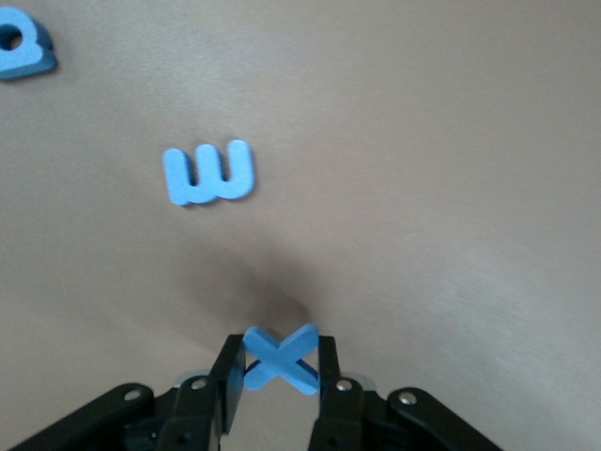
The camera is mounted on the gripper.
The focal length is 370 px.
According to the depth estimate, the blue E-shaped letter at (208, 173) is 154 mm from the camera.
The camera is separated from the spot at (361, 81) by 158 mm.
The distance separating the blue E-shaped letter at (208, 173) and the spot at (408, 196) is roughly 89 mm.
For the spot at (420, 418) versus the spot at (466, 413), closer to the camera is the spot at (420, 418).
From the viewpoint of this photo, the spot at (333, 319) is 170 mm away.
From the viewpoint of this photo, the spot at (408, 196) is 165 mm away.
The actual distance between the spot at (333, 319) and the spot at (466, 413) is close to 82 mm.
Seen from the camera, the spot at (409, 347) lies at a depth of 173 mm.
